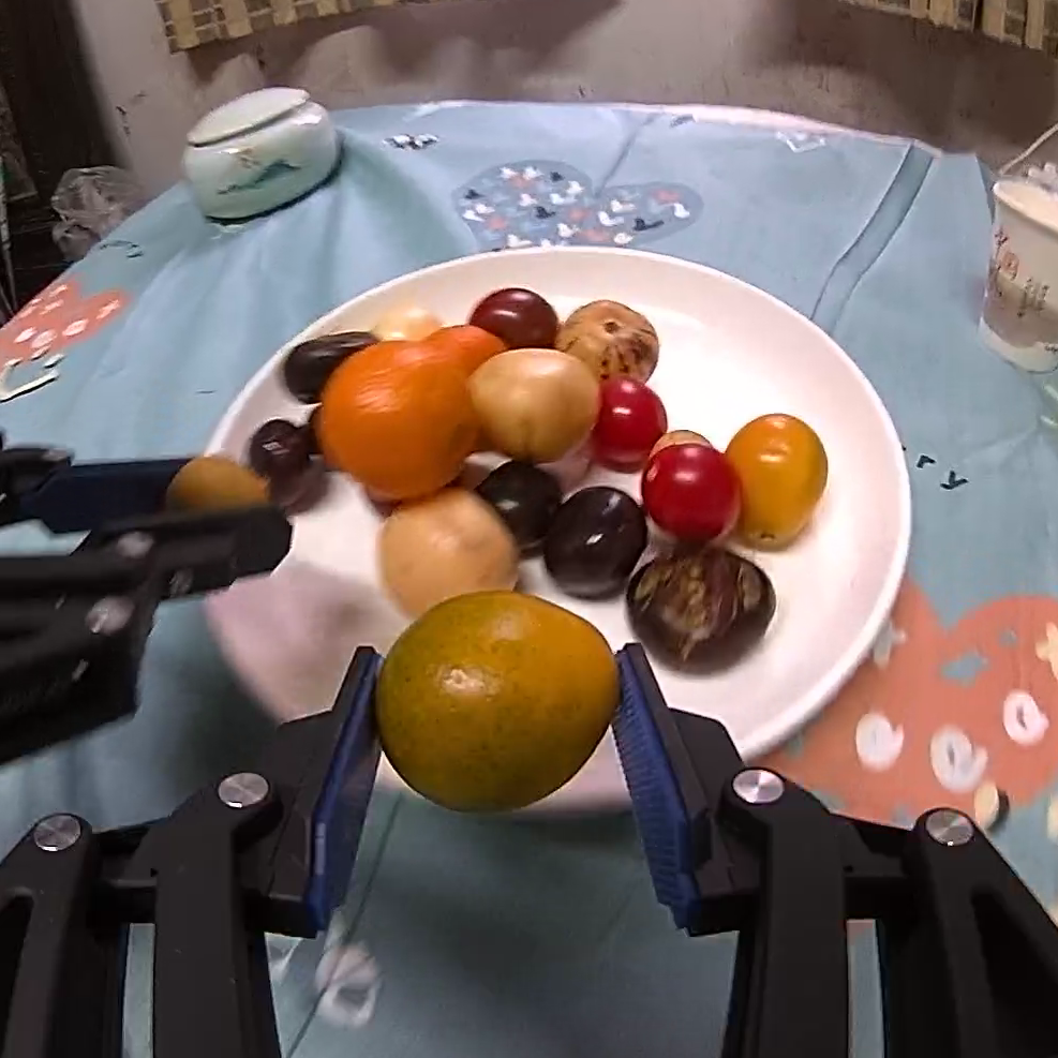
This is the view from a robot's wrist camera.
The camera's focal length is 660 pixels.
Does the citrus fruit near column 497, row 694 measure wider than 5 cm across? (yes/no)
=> no
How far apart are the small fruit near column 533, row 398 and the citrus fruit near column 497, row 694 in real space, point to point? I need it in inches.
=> 5.1 in
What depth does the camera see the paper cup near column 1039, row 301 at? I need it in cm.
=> 23.3 cm
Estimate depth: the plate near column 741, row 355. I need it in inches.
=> 10.5 in
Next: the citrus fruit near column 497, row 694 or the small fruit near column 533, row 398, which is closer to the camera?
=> the citrus fruit
